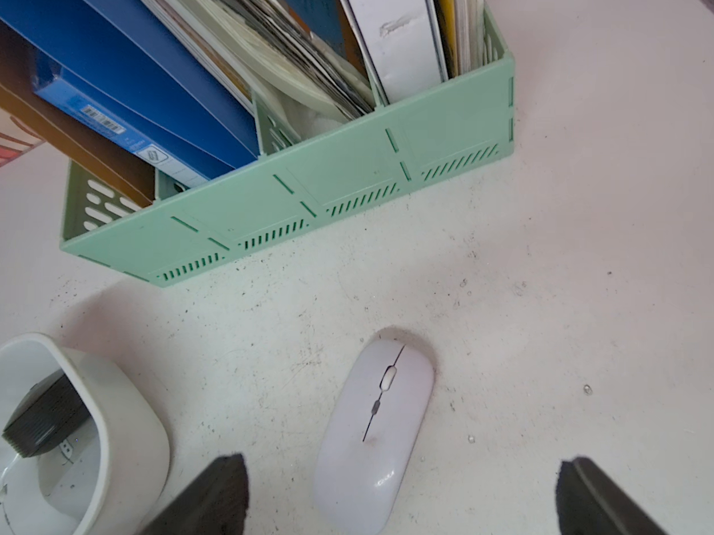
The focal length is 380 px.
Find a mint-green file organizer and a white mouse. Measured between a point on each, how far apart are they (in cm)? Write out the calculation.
Mint-green file organizer: pixel (437, 135), depth: about 26.3 cm
White mouse: pixel (372, 430), depth: about 24.1 cm
Difference in the image plane: about 18.4 cm
Depth difference = 26.3 - 24.1 = 2.2 cm
Total distance = sqrt(difference in the image plane^2 + depth difference^2) = sqrt(18.4^2 + 2.2^2) = 18.5 cm
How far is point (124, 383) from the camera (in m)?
0.294
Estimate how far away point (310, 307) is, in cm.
30.8
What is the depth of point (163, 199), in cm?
26.4
